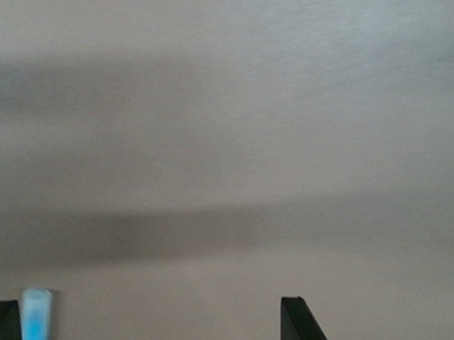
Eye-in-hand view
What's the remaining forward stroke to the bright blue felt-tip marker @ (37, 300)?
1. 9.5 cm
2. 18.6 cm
1.
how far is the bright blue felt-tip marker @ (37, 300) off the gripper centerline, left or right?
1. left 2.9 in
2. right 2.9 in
1.
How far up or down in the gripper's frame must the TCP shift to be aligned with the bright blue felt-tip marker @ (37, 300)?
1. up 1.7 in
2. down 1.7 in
2.
